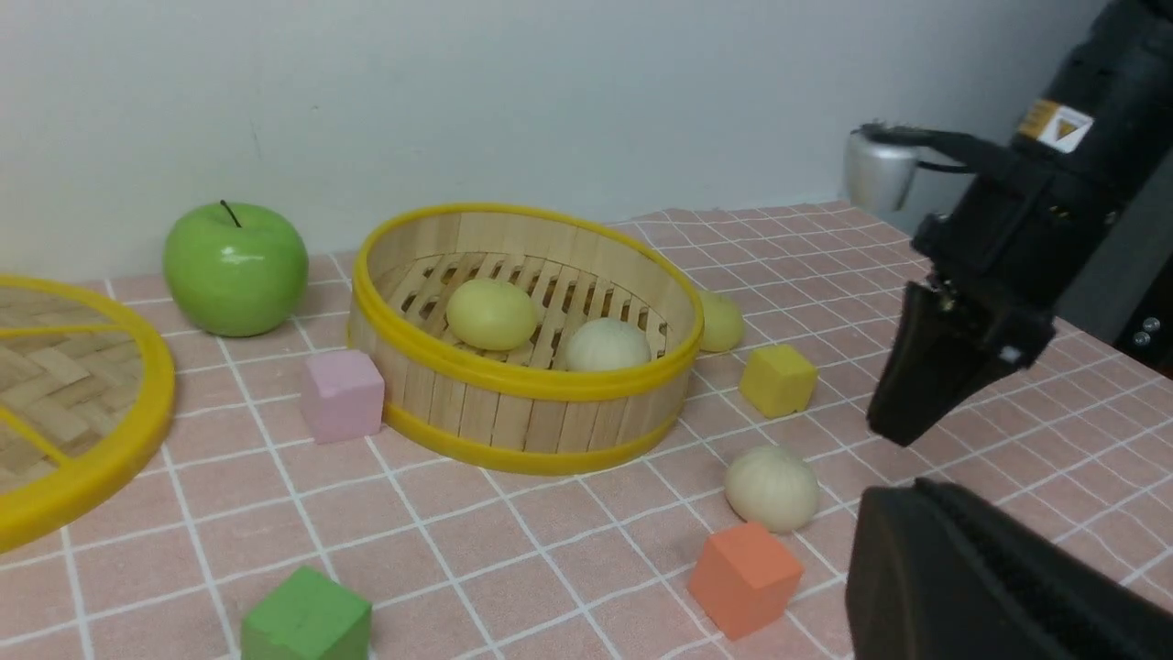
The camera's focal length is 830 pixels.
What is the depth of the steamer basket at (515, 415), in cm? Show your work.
Physical size ≈ 19.7 cm
Edge pixels: (351, 309), (690, 371)
Size in pixels = √((690 - 351)² + (371 - 309)²) = 345 px
Distance = focal length × physical size / size in pixels = 830 × 19.7 / 345 = 47.4 cm
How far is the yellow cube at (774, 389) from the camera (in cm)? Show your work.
Physical size ≈ 5.3 cm
Edge pixels: (764, 415), (792, 346)
Size in pixels = √((792 - 764)² + (415 - 346)²) = 74 px
Distance = focal length × physical size / size in pixels = 830 × 5.3 / 74 = 59.4 cm
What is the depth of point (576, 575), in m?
0.399
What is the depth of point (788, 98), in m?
0.804
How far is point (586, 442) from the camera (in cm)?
45.7
